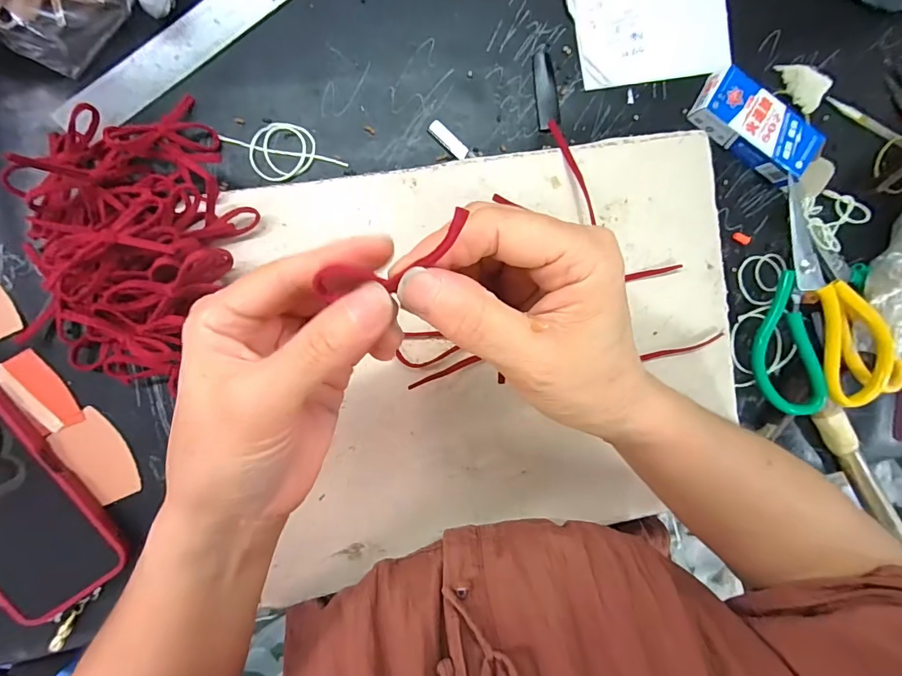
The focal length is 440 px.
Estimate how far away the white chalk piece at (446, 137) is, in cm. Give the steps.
Edges: (430, 123), (466, 158)
Physical size ≈ 3.9 cm
Apparent size = √((466 - 430)² + (158 - 123)²) = 50 px
Depth = focal length × physical size / apparent size = 440 × 3.9 / 50 = 34.3 cm
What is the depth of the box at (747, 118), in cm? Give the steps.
Edges: (703, 86), (809, 166)
Physical size ≈ 10.8 cm
Apparent size = √((809 - 703)² + (166 - 86)²) = 133 px
Depth = focal length × physical size / apparent size = 440 × 10.8 / 133 = 35.7 cm
